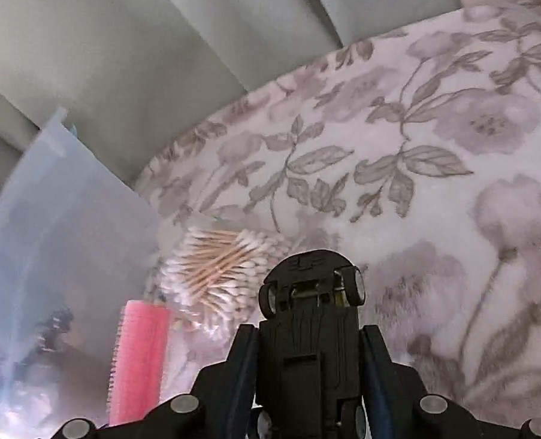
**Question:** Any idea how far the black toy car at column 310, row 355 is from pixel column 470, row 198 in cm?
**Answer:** ~13.5 centimeters

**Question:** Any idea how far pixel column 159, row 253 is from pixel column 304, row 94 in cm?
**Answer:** ~20.9 centimeters

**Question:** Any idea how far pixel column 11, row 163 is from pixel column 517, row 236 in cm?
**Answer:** ~59.4 centimeters

